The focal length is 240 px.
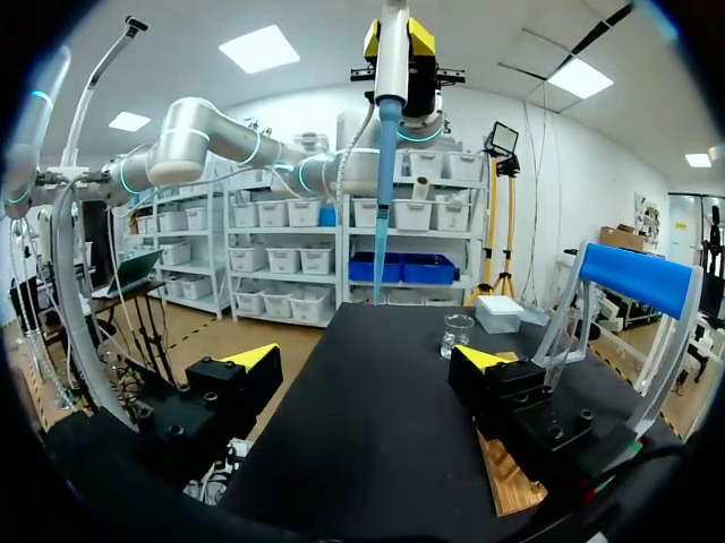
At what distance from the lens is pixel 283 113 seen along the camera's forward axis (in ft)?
7.394

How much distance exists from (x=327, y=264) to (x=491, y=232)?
137.6 centimetres

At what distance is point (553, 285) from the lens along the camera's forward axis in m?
2.202

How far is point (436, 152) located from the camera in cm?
172.6

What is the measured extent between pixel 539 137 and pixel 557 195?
0.718m

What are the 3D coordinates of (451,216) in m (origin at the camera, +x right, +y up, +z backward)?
(0.661, 0.379, -1.775)

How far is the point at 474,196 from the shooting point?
200.0cm

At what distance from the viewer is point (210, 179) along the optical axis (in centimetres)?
194.7

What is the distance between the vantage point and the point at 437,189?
190.5 cm

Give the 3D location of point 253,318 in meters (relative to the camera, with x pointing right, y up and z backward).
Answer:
(-1.219, -0.575, -2.308)

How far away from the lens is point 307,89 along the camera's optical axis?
85.55 inches

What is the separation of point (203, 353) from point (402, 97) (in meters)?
2.150

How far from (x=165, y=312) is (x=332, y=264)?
7.443 ft

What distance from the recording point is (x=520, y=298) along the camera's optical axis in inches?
91.10

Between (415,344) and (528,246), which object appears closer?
(415,344)

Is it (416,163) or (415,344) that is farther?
(416,163)

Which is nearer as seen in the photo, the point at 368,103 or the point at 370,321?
the point at 370,321
